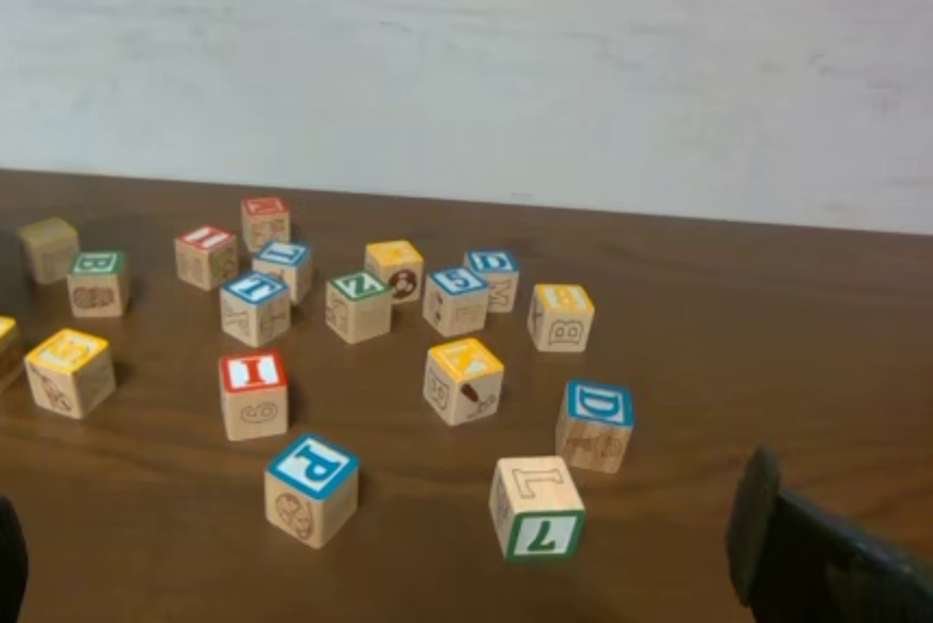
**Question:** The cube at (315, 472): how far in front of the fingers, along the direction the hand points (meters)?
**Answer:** That'd be 0.164 m.

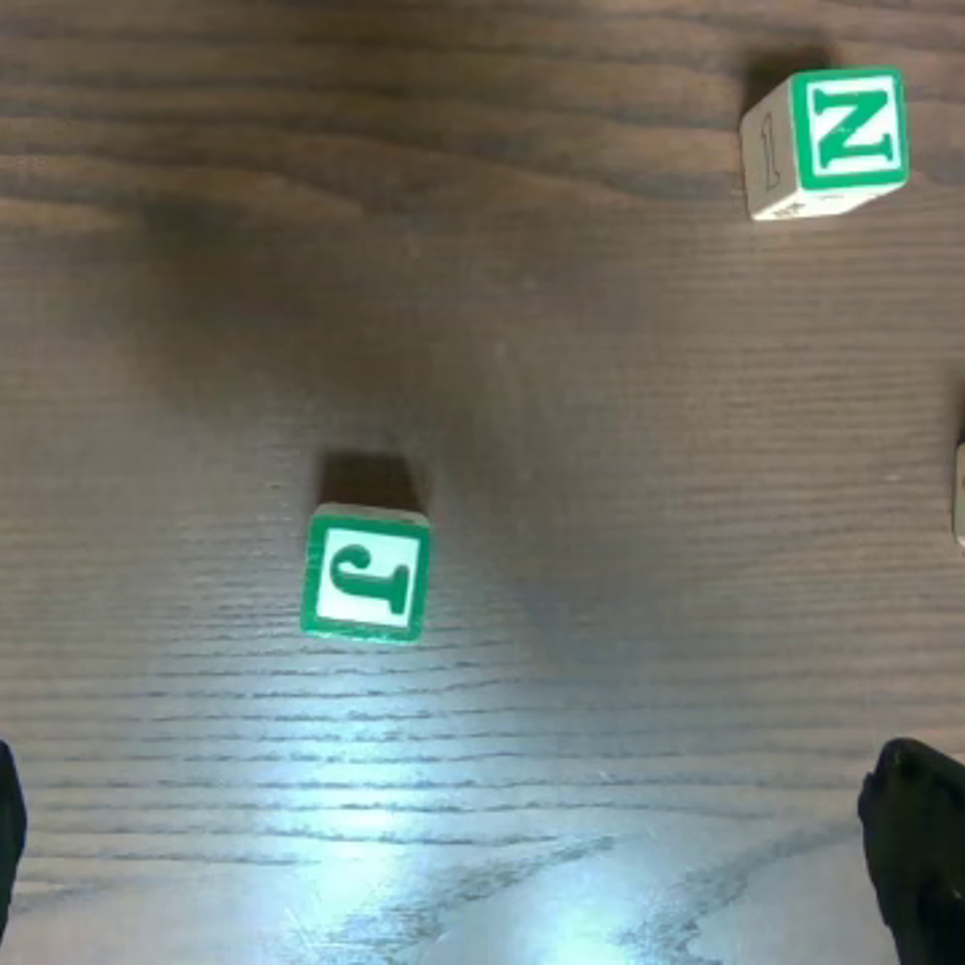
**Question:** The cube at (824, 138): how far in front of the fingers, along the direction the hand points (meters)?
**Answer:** That'd be 0.158 m.

